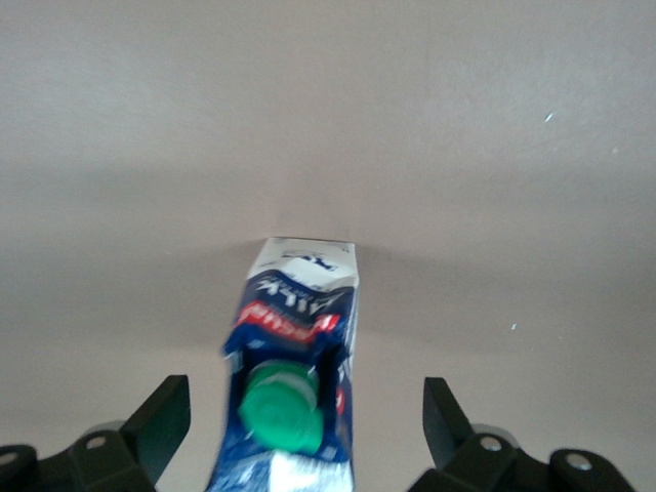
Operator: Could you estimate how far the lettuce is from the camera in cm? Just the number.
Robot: No lettuce in this image.
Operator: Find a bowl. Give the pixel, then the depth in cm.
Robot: Not in this picture.
